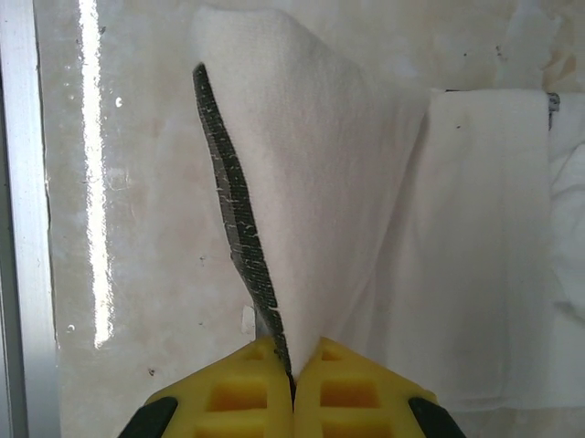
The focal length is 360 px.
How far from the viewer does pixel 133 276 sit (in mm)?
184

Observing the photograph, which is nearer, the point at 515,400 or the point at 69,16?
the point at 69,16

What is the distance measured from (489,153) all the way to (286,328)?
158 mm

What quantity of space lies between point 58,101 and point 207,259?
4.08 inches

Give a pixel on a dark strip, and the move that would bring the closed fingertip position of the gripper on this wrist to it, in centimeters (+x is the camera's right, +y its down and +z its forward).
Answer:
(233, 211), offset (-1.2, -3.8, -2.1)

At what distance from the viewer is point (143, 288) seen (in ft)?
0.607

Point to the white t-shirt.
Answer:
(302, 155)

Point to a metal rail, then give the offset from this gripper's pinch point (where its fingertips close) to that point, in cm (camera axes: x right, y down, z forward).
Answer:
[17,228], offset (-13.5, -3.3, 8.1)

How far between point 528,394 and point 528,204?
0.113 m

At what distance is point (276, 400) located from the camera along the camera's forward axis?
0.063m

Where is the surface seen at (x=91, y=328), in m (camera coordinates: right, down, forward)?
(-0.104, 0.055, 0.184)

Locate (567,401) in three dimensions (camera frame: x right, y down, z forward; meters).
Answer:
(0.164, 0.107, 0.213)

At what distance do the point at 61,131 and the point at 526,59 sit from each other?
24.5 centimetres

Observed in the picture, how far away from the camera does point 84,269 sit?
180mm

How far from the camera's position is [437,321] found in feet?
0.629

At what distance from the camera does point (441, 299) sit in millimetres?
190

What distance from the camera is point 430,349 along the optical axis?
19.4 centimetres

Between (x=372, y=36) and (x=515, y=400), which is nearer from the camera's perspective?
(x=372, y=36)

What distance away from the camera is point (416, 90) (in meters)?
0.186
